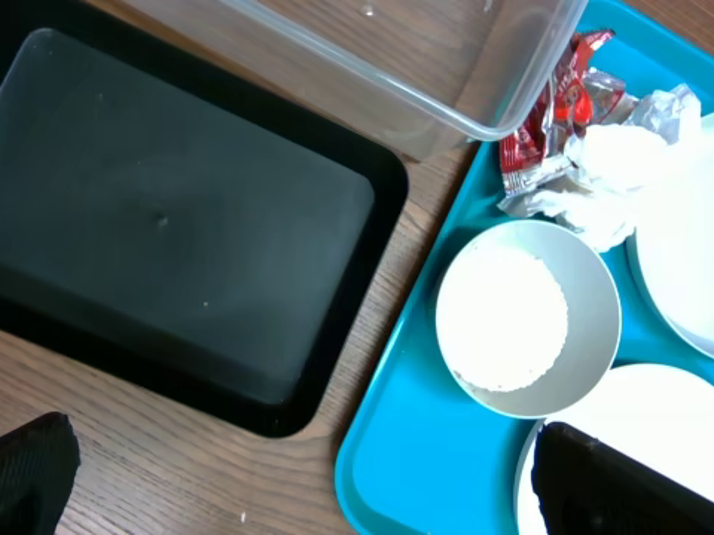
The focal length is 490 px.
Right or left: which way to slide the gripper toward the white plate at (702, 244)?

right

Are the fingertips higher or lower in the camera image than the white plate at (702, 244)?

lower

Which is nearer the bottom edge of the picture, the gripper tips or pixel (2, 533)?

pixel (2, 533)

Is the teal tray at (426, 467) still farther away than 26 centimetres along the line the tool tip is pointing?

no

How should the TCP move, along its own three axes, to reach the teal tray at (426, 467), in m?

right by 0.082 metres, down by 0.193 metres, forward by 0.165 metres

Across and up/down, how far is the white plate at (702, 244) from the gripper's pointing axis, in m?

right by 0.296 metres, down by 0.068 metres

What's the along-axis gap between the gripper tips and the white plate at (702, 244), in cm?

26.0 centimetres

